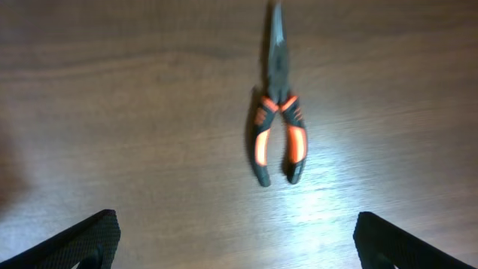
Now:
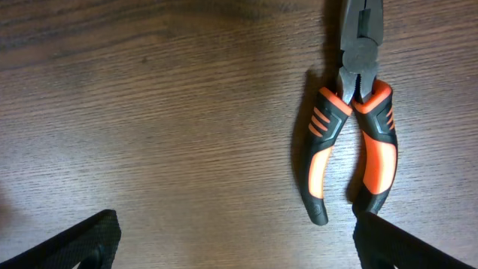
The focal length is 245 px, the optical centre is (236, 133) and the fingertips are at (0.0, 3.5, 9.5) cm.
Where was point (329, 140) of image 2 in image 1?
[266, 125]
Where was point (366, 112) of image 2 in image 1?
[285, 109]
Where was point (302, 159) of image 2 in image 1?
[251, 140]
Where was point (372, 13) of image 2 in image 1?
[284, 57]
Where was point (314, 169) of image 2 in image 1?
[259, 145]
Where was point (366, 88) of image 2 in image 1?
[284, 96]
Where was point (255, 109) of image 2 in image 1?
[224, 110]
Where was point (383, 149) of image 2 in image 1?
[297, 131]
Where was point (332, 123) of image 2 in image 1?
[268, 114]
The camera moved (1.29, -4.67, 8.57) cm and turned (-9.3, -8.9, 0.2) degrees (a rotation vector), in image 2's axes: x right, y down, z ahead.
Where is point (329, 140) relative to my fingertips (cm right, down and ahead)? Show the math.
Match in image 1: (266, 125)
Lens distortion: small
With the camera's turn undone = (266, 125) rotated by (9.3, 8.9, -0.2) degrees = (307, 83)
Shift in y = 83 − 140 = -57 px
Pixels from centre = 83 − 133 = -50 px
Depth = (focal length × move down − pixels from centre × move ahead) ÷ shift = (245 × (-4.67) − (-50) × 8.57) ÷ (-57) = (-1144.15 − (-428.5)) ÷ (-57) = -715.65 ÷ (-57) = 12.6 cm
Right of the camera = (x − centre x) × depth ÷ focal length = (329 − 236) × 12.6 ÷ 245 = 4.8 cm
Down from the camera = (y − centre y) × depth ÷ focal length = (140 − 133) × 12.6 ÷ 245 = 0.4 cm
From the fingertips = (right, down, depth) − fingertips = (4.8, 0.4, 12.6) − (0.0, 3.5, 9.5) = (4.8, -3.1, 3.1) cm
Between the fingers? no
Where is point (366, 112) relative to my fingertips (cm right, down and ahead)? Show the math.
Match in image 1: (285, 109)
Lens distortion: small
With the camera's turn undone = (285, 109) rotated by (9.3, 8.9, -0.2) degrees = (328, 65)
Shift in y = 65 − 112 = -47 px
Pixels from centre = 65 − 133 = -68 px
Depth = (focal length × move down − pixels from centre × move ahead) ÷ shift = (245 × (-4.67) − (-68) × 8.57) ÷ (-47) = (-1144.15 − (-582.76)) ÷ (-47) = -561.39 ÷ (-47) = 11.9 cm
Right of the camera = (x − centre x) × depth ÷ focal length = (366 − 236) × 11.9 ÷ 245 = 6.3 cm
Down from the camera = (y − centre y) × depth ÷ focal length = (112 − 133) × 11.9 ÷ 245 = -1.0 cm
From the fingertips = (right, down, depth) − fingertips = (6.3, -1.0, 11.9) − (0.0, 3.5, 9.5) = (6.3, -4.5, 2.4) cm
Between the fingers? no
